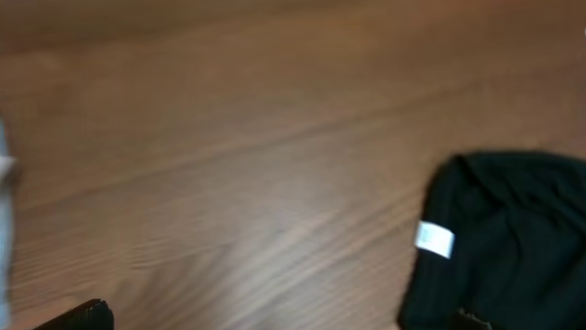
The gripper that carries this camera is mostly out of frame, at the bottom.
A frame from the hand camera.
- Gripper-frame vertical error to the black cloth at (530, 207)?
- In gripper coordinates, the vertical correction needed to align with the black cloth at (530, 207) is 10.5 centimetres down.
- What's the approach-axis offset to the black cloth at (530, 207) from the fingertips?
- For the fingertips to be even with the black cloth at (530, 207), the arm must advance 26.3 centimetres.
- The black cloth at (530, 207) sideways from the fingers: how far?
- With respect to the gripper tips, the lateral displacement of the black cloth at (530, 207) is 26.9 centimetres to the right.
